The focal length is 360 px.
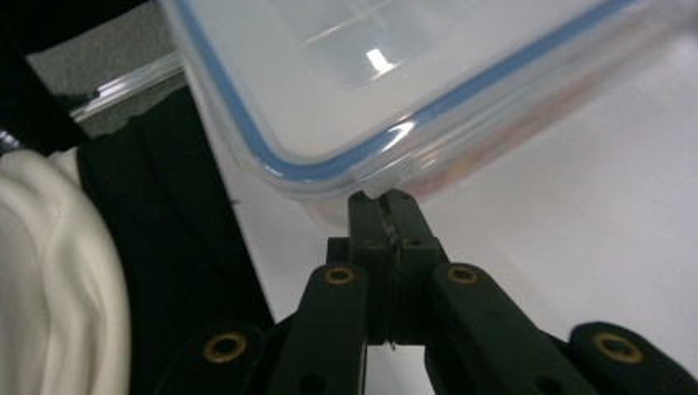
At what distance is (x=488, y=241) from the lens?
0.143 meters

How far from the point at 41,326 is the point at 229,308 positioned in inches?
4.39

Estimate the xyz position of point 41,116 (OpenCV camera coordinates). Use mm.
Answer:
(-334, -88, 387)

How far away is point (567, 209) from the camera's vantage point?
0.143m

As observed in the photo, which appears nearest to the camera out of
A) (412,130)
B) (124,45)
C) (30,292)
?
(412,130)

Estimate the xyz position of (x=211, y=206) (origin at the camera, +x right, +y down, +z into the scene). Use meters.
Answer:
(-0.102, 0.007, 0.268)

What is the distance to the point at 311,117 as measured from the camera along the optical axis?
0.588ft

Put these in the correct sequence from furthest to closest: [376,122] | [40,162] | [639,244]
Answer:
[40,162], [376,122], [639,244]

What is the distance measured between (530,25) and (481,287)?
16.9 centimetres

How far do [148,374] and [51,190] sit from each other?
0.165 m

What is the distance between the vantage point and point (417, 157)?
118mm

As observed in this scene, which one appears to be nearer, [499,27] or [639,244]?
[639,244]

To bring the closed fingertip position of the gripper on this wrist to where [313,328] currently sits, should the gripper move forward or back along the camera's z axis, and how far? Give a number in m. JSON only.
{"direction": "back", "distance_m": 0.054}

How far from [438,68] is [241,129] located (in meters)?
0.108

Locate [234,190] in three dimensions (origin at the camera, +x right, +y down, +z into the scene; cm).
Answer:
(-5.4, -0.3, 16.9)

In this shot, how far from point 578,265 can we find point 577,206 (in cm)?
2.4

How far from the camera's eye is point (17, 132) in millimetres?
378

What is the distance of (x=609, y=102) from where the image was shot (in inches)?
6.26

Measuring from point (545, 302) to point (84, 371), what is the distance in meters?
0.250

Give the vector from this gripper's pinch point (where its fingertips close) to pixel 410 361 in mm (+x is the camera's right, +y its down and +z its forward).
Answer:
(14, 53, 17)

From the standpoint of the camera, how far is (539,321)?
12.8cm

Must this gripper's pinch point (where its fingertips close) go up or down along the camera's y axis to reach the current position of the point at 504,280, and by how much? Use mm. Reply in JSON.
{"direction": "down", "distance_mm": 25}

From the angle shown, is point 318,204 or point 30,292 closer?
point 318,204

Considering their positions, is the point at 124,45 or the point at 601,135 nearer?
the point at 601,135

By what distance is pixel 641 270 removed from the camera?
13.0 cm

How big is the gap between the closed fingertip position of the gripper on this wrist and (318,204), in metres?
0.040

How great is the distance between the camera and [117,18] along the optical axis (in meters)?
1.248
